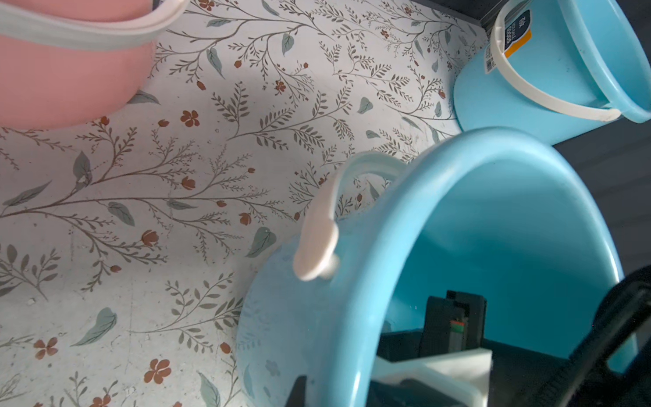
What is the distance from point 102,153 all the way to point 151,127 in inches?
1.67

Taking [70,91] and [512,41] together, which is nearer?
[70,91]

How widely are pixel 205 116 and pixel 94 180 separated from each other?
105mm

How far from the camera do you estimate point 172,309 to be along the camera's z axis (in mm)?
224

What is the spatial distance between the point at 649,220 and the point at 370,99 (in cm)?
50.1

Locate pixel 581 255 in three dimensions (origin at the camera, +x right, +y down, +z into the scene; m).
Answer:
(0.132, 0.025, 0.149)

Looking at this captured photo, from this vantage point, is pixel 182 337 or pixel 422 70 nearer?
pixel 182 337

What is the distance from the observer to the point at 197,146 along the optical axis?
0.898 ft

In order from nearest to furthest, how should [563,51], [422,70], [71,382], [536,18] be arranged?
[71,382]
[563,51]
[536,18]
[422,70]

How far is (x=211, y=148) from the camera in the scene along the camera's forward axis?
27.9cm

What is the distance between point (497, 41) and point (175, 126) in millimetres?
405

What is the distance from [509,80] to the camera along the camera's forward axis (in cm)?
37.9

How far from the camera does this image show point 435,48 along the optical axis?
520mm

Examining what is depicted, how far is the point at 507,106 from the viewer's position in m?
0.41

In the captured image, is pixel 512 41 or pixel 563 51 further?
pixel 512 41

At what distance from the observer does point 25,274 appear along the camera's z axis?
194 millimetres

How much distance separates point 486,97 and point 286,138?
0.981 feet

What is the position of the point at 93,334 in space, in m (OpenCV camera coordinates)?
(-0.159, 0.084, 0.199)

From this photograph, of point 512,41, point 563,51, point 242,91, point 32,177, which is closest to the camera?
point 32,177

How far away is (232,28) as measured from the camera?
33.1cm

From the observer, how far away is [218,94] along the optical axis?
11.79 inches

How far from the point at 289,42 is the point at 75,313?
1.067 ft

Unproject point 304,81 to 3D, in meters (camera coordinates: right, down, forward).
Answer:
(-0.024, -0.133, 0.357)
